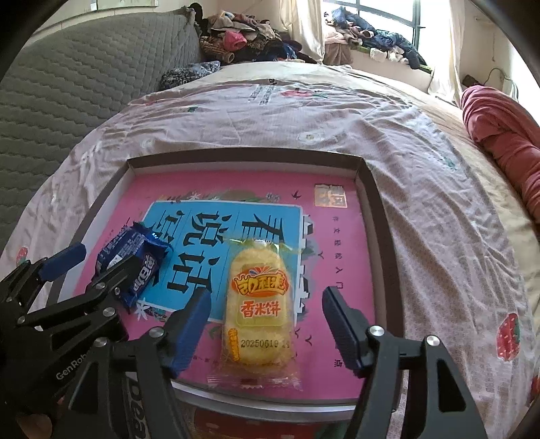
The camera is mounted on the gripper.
What's the depth to the pink book located at 338,236? Roughly is fine.

170 millimetres or so.

Please tell me the depth of the surface at 412,164 as seen from the camera. Roughly is fine.

Roughly 227 millimetres.

distance camera the surface at 313,230
Roughly is fine.

Roughly 176 millimetres.

Is the yellow packet located at 258,314 nearer the camera than the shallow tray located at 375,216 is?

yes

am i right that the surface at 421,367 is further from camera than the surface at 298,238

no

Tell me the distance between the yellow packet located at 258,314 and the shallow tray located at 375,216. Roughly is fine.

126 millimetres

Is the surface at 110,170 nearer the camera than the surface at 248,100, or is it the reverse?

I'd say the surface at 110,170.

